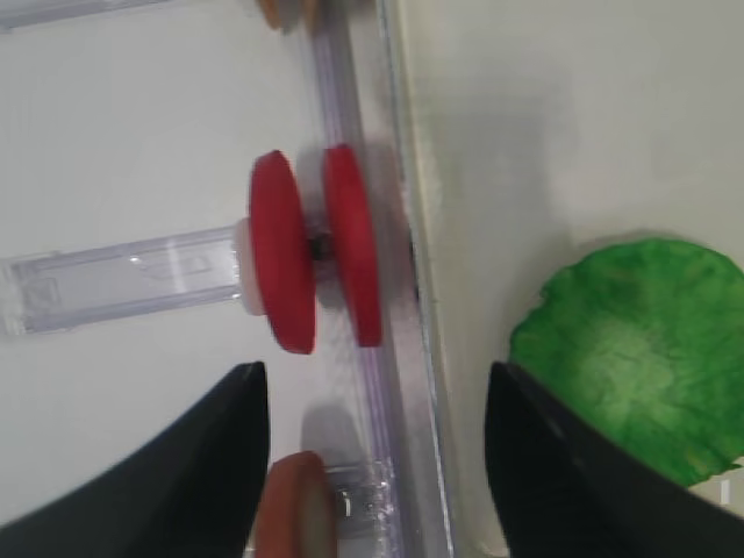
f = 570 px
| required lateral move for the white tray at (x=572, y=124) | right |
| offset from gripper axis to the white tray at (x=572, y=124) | right 9 cm, then up 3 cm |
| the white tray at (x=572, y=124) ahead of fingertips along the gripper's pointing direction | 16 cm |
